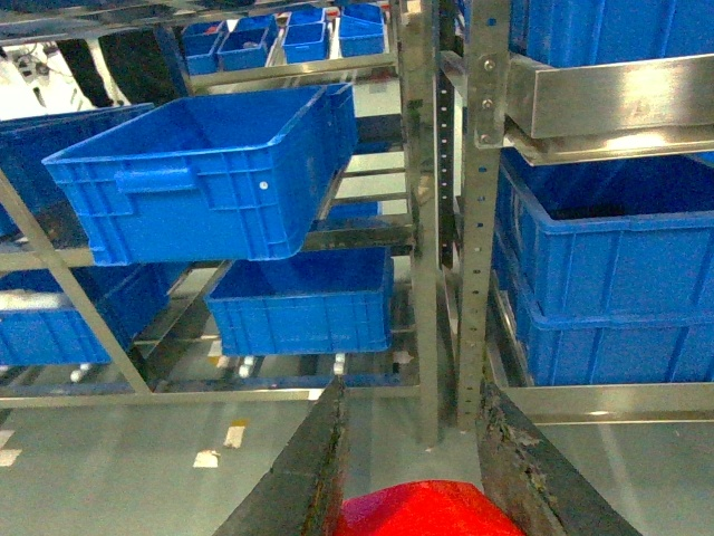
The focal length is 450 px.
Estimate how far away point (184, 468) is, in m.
1.176
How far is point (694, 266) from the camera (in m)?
0.653
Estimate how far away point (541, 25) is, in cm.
51.9
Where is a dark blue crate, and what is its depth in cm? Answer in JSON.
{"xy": [30, 139], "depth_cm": 90.2}
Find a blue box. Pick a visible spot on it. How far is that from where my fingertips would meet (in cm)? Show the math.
Where the fingertips would meet: at (401, 380), depth ≈ 10.1 cm
Blue box: at (316, 302), depth ≈ 99.9 cm
Forward = object depth − fingertip depth = 99.9 − 10.1 = 89.8 cm
Right of the fingertips ≈ -11.1 cm
Down from the fingertips ≈ 2.9 cm
Total distance = √(forward² + right² + down²) = √(89.8² + (-11.1)² + 2.9²) = 90.5 cm
